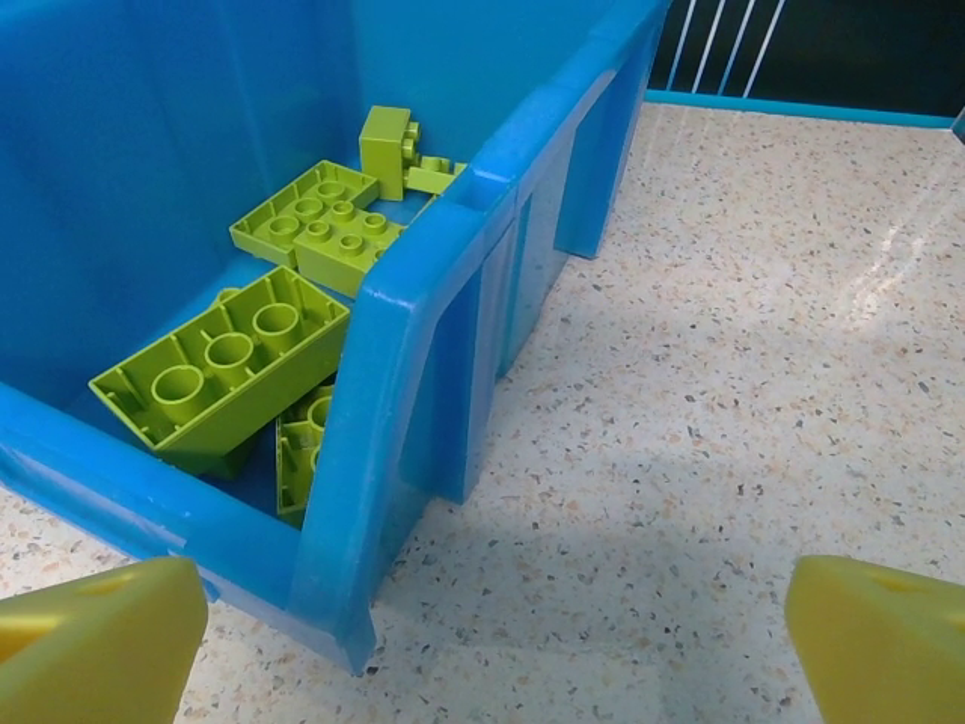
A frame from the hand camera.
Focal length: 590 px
> To hold on to the blue tray located at [156, 116] for as long as possible while panning, which way should the camera go, left or right?
Left
> If one arm comes in from the left edge of the photo and another from the right, which arm is nearer to the green brick located at [196, 392], left or right?
Left
